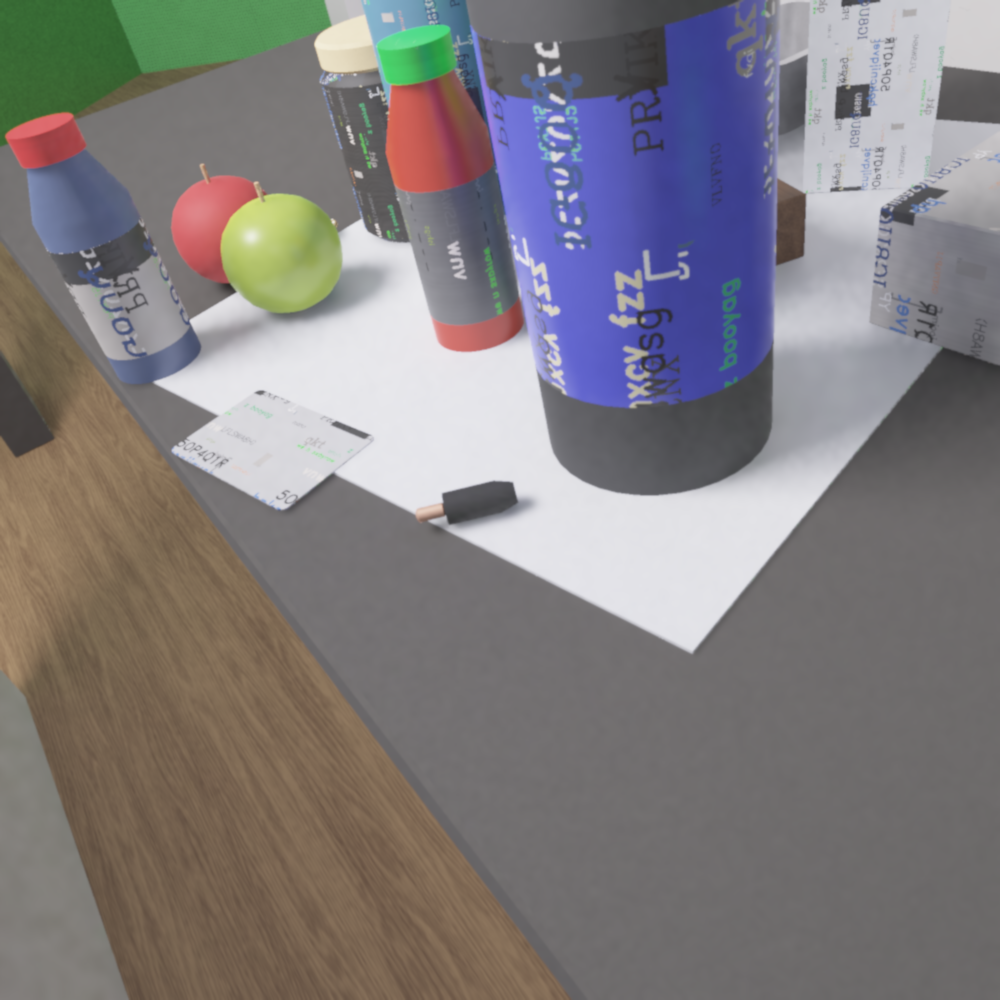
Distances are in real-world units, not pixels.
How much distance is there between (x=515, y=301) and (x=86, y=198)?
20.2cm

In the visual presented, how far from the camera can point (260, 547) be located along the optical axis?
34.2 cm

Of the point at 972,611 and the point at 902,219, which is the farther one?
the point at 902,219

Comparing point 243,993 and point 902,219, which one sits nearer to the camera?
point 902,219

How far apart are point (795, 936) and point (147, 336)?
390mm

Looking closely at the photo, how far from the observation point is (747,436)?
315 millimetres

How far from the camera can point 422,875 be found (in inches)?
36.02

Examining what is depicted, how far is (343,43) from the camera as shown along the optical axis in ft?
1.507

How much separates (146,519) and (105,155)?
0.791m

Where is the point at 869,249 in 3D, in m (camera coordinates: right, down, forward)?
(0.178, -0.121, 0.422)

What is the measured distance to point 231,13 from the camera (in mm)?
3859

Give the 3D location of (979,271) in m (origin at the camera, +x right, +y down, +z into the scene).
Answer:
(0.177, -0.084, 0.324)

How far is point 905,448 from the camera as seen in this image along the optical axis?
316 millimetres

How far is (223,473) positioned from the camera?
0.381m

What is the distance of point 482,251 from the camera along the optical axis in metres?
0.389

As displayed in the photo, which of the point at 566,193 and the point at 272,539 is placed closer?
the point at 566,193

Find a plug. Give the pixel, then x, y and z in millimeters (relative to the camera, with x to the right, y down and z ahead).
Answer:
[471, 502], at (-10, 1, 321)

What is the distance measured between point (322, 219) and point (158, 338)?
105 millimetres
